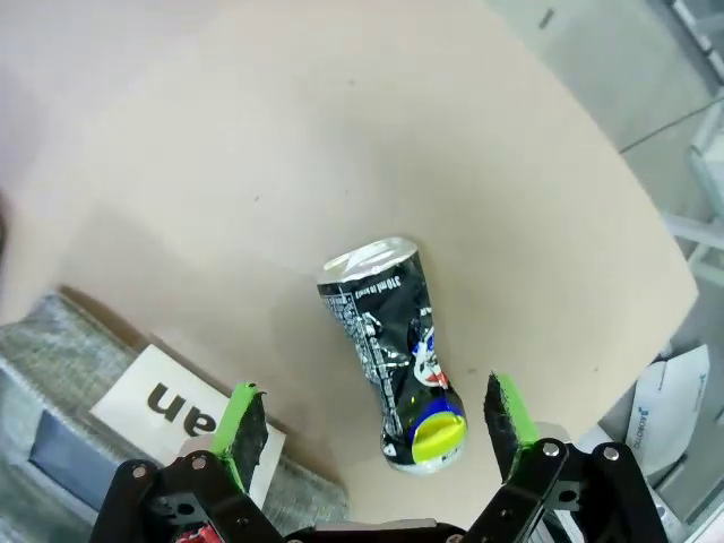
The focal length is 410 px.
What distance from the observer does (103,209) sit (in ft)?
0.75

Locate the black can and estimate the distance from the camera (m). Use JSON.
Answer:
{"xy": [391, 351], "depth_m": 0.207}

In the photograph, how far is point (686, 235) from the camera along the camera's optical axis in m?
1.07

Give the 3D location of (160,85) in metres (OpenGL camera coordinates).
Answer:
(-0.125, 0.120, -0.212)

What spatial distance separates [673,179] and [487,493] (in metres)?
1.29

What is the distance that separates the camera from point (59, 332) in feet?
0.66

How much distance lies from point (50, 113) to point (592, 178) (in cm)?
37.4

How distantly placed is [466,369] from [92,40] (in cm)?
34.2

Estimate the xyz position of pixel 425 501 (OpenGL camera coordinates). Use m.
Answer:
(0.051, -0.180, -0.298)

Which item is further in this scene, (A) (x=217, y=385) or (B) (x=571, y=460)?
(A) (x=217, y=385)

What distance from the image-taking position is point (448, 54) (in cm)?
21.9

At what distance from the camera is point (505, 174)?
238 mm

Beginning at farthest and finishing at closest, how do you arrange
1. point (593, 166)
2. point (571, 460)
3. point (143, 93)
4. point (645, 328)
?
point (645, 328), point (593, 166), point (143, 93), point (571, 460)

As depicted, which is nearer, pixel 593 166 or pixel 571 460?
pixel 571 460

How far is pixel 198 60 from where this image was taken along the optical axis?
21.1 centimetres

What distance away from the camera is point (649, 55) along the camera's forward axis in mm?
944

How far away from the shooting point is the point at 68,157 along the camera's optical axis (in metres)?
0.22

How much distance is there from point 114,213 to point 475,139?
0.23 meters
